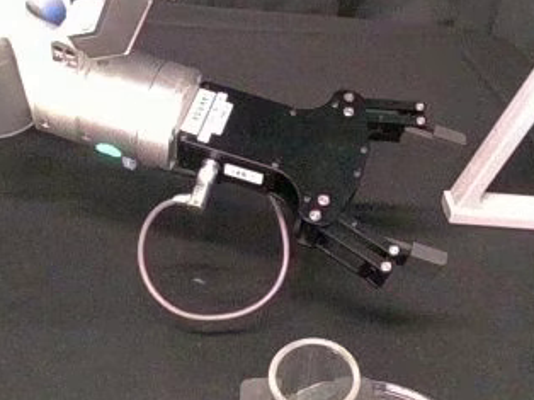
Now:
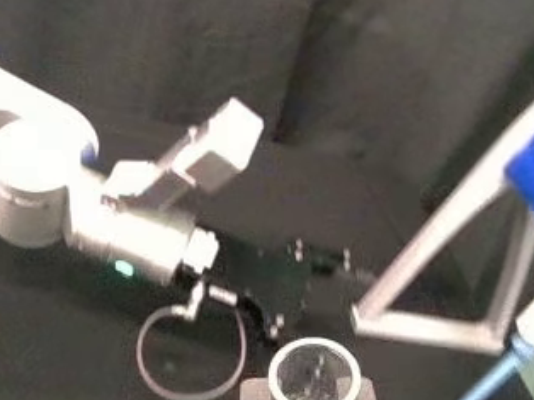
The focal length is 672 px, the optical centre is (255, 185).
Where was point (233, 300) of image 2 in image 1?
[259, 180]
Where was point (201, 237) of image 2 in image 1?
[207, 99]
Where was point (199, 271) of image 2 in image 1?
[205, 141]
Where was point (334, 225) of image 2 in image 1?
[417, 99]
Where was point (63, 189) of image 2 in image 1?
[3, 44]
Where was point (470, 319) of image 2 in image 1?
out of view
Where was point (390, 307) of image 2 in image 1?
[495, 187]
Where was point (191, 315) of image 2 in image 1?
[197, 203]
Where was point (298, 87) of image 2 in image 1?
out of view
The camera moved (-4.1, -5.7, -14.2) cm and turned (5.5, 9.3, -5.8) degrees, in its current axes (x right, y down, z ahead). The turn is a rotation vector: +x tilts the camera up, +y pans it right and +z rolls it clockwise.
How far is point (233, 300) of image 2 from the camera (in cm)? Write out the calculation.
Match in image 1: (259, 180)
Lens distortion: small
With the camera's turn undone = (259, 180) rotated by (-5.5, -9.3, 5.8) degrees = (146, 240)
Parallax in x = 146 - 233 = -87 px
Pixels from centre = 146 - 255 = -109 px
Depth = (focal length * move right - pixels from centre * move ahead) / parallax = (672 * (-4.1) - (-109) * (-14.2)) / (-87) = (-2755.2 - 1547.8) / (-87) = -4303 / (-87) = 49.5 cm
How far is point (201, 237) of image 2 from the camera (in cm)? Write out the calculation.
Match in image 1: (207, 99)
Lens distortion: small
With the camera's turn undone = (207, 99) rotated by (-5.5, -9.3, 5.8) degrees = (102, 153)
Parallax in x = 102 - 201 = -99 px
Pixels from centre = 102 - 255 = -153 px
Depth = (focal length * move right - pixels from centre * move ahead) / parallax = (672 * (-4.1) - (-153) * (-14.2)) / (-99) = (-2755.2 - 2172.6) / (-99) = -4927.8 / (-99) = 49.8 cm
